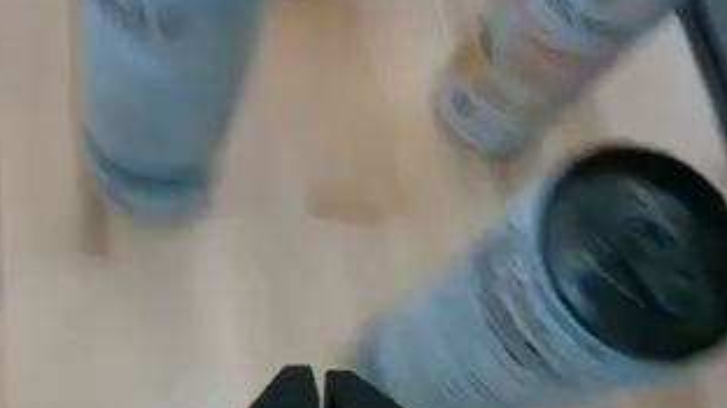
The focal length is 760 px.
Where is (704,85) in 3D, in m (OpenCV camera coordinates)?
(0.184, -0.064, 0.452)

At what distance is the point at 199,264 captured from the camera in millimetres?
307

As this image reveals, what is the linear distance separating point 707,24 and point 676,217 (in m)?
0.317

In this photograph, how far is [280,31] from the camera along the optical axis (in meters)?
0.369

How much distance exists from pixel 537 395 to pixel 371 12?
24.2 centimetres

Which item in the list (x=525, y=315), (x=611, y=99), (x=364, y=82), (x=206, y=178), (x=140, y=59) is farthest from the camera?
(x=611, y=99)

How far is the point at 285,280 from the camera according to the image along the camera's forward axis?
317mm

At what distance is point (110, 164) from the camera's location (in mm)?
268

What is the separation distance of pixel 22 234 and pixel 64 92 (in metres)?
0.069

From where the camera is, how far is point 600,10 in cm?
28.4

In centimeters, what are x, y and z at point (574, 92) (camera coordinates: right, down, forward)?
(8.4, -4.5, 33.0)

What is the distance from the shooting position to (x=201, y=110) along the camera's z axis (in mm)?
235

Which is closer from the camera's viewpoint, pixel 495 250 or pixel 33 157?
pixel 495 250

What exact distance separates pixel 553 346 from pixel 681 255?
0.121ft

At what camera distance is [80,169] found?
1.010 ft

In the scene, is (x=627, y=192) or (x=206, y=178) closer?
(x=627, y=192)

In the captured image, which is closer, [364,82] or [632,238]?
[632,238]

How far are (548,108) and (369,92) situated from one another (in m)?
0.082

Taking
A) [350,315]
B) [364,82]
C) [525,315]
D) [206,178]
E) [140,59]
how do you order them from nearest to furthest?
[525,315]
[140,59]
[206,178]
[350,315]
[364,82]

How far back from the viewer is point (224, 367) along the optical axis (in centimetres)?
29.3

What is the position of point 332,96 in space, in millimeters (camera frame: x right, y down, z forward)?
(-16, -50, 363)

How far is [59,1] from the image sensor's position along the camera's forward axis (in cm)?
33.8

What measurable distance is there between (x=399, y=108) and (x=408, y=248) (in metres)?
0.072
